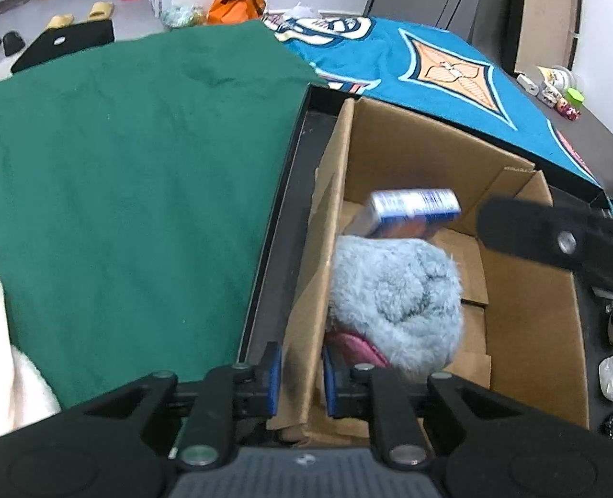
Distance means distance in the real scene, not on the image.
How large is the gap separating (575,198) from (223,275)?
441 millimetres

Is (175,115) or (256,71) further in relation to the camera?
(256,71)

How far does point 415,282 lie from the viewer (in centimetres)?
17.1

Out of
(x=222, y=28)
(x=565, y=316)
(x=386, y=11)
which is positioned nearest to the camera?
(x=565, y=316)

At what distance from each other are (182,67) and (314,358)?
0.384 meters

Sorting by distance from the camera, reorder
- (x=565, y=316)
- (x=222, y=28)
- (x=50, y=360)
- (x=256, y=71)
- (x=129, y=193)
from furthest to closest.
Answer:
(x=222, y=28) → (x=256, y=71) → (x=129, y=193) → (x=50, y=360) → (x=565, y=316)

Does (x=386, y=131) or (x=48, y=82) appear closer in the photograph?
(x=386, y=131)

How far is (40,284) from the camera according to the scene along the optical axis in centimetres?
21.2

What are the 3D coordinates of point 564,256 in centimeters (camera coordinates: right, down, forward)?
(6.1, 0.1, 6.8)

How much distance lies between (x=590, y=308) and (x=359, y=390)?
1.144 ft

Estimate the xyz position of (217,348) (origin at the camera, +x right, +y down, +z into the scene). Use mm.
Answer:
(-57, 63, 215)

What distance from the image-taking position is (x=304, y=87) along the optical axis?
0.375m

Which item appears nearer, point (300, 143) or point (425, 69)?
point (300, 143)

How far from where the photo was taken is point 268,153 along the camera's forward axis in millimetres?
312

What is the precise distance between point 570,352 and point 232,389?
0.585 feet

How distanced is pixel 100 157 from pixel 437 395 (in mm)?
322

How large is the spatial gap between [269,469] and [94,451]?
0.034 m

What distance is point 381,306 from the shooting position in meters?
0.163

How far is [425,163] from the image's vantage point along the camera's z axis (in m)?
0.238

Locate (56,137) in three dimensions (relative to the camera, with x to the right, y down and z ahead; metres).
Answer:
(-0.252, -0.117, 0.283)

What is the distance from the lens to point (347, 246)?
181mm

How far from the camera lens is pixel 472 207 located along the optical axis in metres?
0.261

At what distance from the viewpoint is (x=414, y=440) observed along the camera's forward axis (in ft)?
0.199
